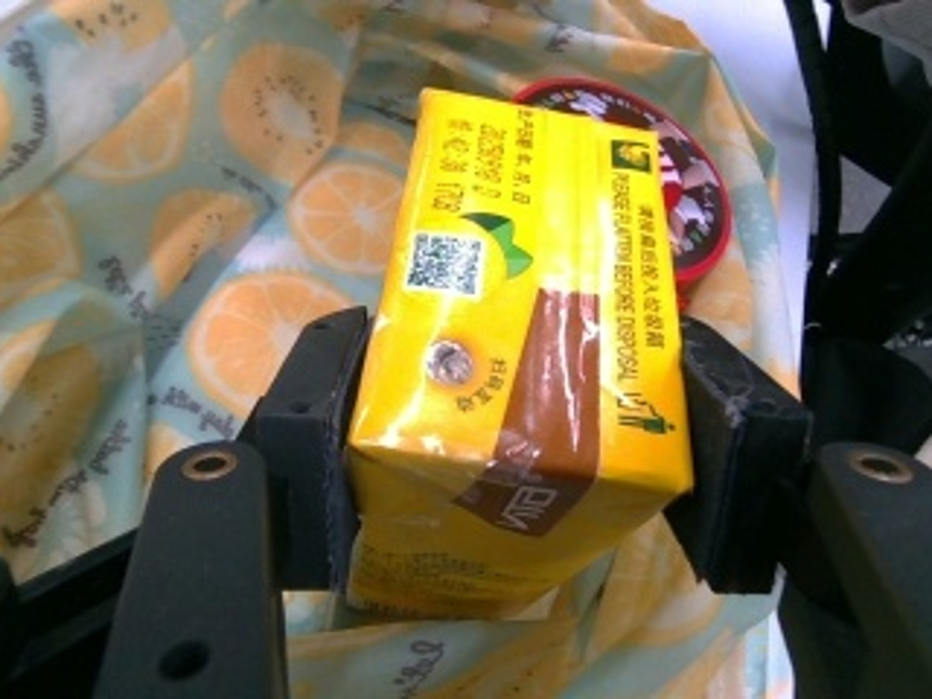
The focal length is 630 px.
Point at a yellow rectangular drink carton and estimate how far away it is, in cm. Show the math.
Pixel: (519, 350)
Edges: (370, 342), (682, 398)
Span in the image = √((682 - 370)² + (398 - 342)²) = 317 px
Real span ≈ 4.2 cm
Depth = focal length · real span / span in the image = 630 · 4.2 / 317 = 8.3 cm
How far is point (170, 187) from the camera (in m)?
0.178
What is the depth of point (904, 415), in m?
0.306
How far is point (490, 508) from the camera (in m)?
0.085
